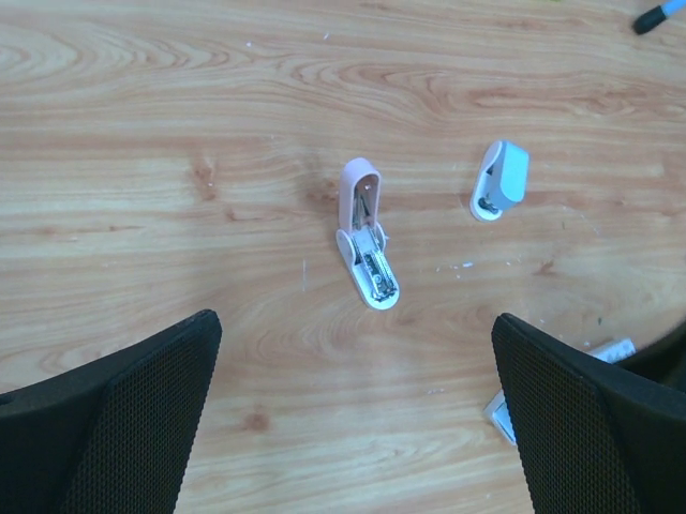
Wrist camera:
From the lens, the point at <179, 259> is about 12.4 inches away.
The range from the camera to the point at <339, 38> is 15.1 inches.
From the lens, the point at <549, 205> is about 15.8 inches away.
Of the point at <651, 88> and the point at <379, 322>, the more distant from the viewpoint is the point at <651, 88>.
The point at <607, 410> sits 3.1 inches from the camera.
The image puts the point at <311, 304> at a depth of 13.0 inches.
